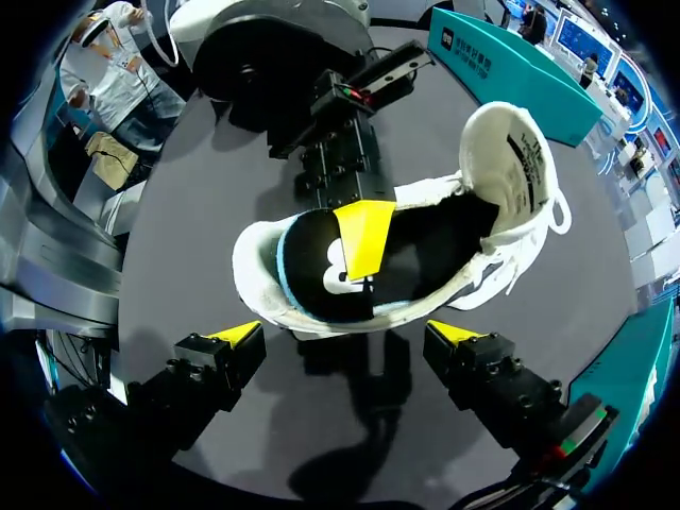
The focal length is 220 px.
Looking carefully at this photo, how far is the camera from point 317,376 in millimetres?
172

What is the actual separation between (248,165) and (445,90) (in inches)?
14.31

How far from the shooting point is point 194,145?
287 millimetres

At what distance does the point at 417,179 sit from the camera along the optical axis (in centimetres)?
23.8

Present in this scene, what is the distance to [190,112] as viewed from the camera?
335 mm

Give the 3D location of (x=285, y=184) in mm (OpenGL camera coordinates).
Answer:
(-68, 69, -243)

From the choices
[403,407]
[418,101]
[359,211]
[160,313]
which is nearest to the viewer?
[359,211]

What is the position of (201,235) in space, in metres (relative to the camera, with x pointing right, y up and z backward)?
(-0.168, 0.012, -0.226)

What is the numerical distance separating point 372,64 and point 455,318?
0.205 metres

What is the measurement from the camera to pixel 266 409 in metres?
0.159

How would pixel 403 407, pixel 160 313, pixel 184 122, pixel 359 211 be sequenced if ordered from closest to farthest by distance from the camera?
pixel 359 211, pixel 403 407, pixel 160 313, pixel 184 122

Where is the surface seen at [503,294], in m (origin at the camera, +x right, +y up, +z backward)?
(0.163, -0.051, -0.186)

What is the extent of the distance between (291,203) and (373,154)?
5.88 inches

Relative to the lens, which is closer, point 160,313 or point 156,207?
point 160,313

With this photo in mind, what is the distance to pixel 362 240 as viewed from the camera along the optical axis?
0.336 ft

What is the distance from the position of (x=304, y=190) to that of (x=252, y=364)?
0.189 metres

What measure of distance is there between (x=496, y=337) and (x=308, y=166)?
0.130m

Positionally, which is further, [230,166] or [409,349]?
[230,166]

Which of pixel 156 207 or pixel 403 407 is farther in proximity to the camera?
pixel 156 207

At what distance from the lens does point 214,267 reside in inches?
8.30

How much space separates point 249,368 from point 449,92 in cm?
46.9

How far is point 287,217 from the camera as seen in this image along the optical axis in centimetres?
22.8

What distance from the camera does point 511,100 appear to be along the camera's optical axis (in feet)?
0.718
